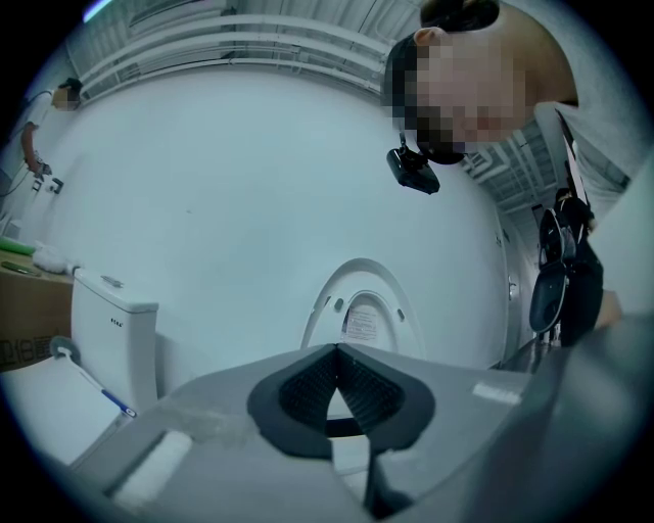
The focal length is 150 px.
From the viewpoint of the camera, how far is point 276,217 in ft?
1.741

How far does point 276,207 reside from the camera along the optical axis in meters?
0.537

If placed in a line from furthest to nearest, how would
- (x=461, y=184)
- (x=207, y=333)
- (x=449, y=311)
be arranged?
1. (x=461, y=184)
2. (x=449, y=311)
3. (x=207, y=333)

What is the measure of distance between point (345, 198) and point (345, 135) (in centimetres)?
47.7

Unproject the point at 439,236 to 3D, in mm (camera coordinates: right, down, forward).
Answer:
(652, -175, 802)

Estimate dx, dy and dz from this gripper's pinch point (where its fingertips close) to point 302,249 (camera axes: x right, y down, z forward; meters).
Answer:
(-0.106, -0.109, 0.427)

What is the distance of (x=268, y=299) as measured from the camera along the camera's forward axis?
0.474m

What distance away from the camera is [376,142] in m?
0.806

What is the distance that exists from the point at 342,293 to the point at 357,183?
53.2cm

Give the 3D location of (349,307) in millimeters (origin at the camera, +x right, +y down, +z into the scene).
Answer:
(63, 139, 492)

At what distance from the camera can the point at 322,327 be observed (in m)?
0.383

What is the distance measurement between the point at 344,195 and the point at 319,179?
0.133 m

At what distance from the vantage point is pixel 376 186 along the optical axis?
712 mm

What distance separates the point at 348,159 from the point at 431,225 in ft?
1.946

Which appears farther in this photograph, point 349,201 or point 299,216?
point 349,201

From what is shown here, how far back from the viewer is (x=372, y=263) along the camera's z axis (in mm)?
559

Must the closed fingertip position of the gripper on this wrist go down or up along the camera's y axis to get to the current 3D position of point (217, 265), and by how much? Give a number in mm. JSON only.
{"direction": "up", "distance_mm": 55}

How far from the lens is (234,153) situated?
52.1 cm

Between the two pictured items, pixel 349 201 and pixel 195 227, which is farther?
pixel 349 201

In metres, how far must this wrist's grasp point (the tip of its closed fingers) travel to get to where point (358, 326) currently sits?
0.401

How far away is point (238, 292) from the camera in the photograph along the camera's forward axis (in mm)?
450

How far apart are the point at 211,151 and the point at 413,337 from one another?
1.096m

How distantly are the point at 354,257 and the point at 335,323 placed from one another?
271mm

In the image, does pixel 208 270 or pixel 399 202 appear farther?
pixel 399 202

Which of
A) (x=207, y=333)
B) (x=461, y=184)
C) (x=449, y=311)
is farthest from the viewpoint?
(x=461, y=184)

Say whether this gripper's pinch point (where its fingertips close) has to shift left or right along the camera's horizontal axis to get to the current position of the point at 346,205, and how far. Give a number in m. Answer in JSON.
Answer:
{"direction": "right", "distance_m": 0.061}

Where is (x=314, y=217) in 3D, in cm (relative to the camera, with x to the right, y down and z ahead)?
(-6.4, -18.7, 57.4)
